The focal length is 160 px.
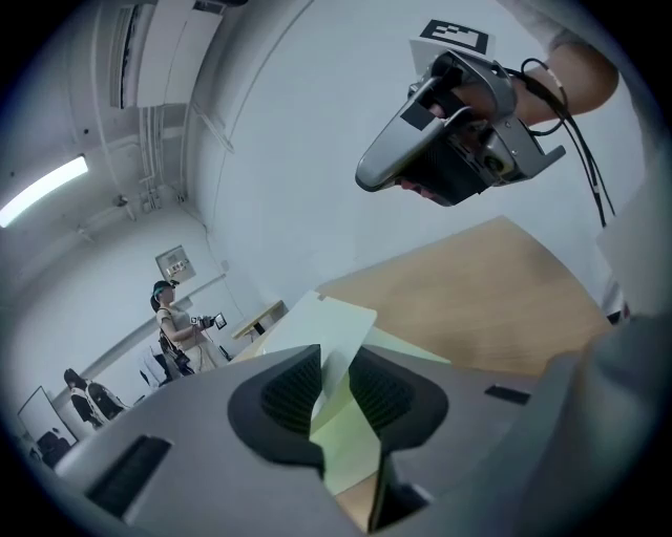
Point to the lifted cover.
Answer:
(334, 346)

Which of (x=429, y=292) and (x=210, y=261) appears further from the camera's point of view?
(x=210, y=261)

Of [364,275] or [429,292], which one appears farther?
[364,275]

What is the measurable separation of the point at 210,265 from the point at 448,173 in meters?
3.021

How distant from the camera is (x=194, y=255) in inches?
81.68

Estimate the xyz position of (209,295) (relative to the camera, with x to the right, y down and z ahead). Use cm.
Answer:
(-202.4, 45.5, 213.3)

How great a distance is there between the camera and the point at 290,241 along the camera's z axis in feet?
3.660

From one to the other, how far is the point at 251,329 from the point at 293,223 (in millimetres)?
2322

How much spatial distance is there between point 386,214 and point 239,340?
2.846 metres

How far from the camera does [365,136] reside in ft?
1.758

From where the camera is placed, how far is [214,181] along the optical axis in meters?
1.407

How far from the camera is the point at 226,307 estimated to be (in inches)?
89.53

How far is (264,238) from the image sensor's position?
4.268ft

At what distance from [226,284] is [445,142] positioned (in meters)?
2.999

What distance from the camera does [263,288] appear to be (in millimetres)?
1856

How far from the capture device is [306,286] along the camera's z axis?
4.177 feet

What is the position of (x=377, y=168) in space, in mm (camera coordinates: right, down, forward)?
(33, -79, 112)

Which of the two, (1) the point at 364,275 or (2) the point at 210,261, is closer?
(1) the point at 364,275
